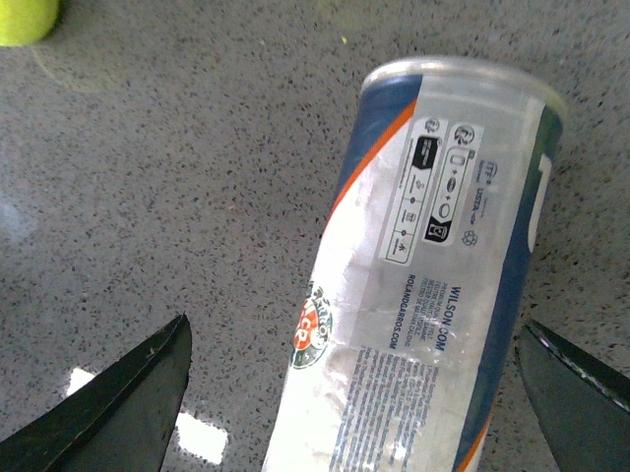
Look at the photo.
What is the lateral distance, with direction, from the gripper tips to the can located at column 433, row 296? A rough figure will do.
3 centimeters right
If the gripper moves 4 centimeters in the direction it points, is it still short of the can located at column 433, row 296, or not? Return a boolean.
false
